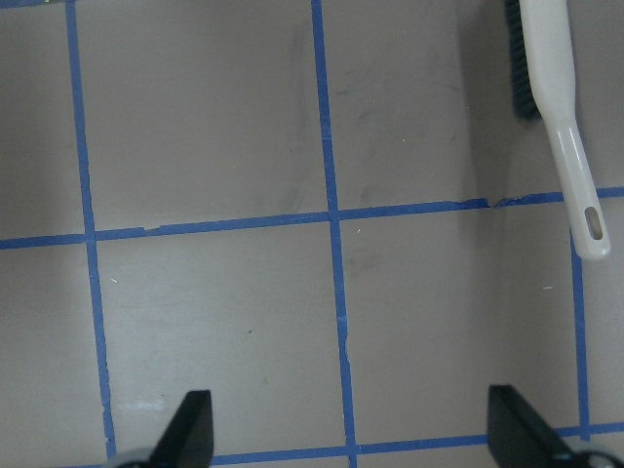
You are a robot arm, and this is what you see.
- Advance the TCP 9 cm along its approach direction: would it remain short of the handle at (590, 236)? (yes/no)
- Yes.
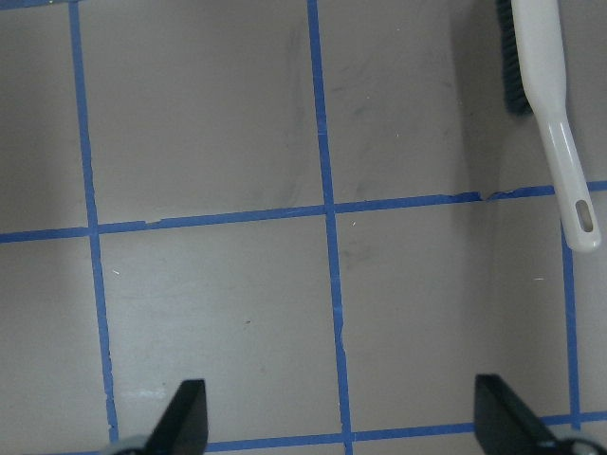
- Advance the TCP 10 cm along its approach direction: would it remain short of the handle at (580, 227)? (yes/no)
- Yes.
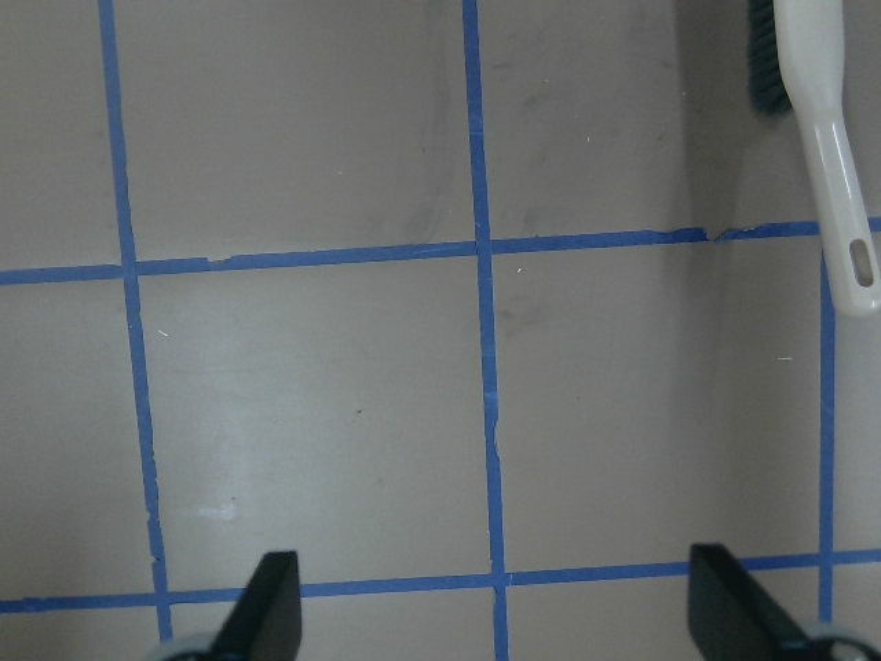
- Advance the TCP 10 cm along its approach direction: would it remain short of the handle at (848, 248)? (yes/no)
- Yes.
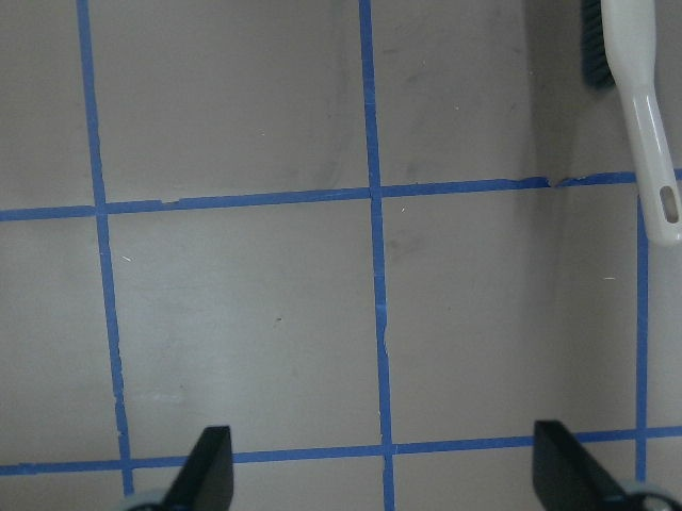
- Advance the TCP 34 cm along its approach direction: would it remain short of the handle at (659, 194)? (yes/no)
- No.
